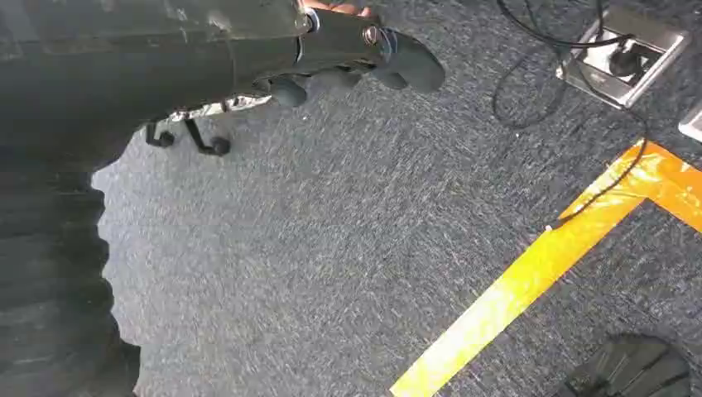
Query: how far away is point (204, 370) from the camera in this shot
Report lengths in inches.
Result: 42.6in
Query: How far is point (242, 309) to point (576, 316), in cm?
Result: 82.4cm
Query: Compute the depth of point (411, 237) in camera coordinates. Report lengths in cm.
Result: 70.7cm
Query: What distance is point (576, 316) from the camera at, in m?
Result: 0.522m
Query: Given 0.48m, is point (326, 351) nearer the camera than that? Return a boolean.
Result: false
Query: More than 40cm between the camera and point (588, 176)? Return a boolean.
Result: true
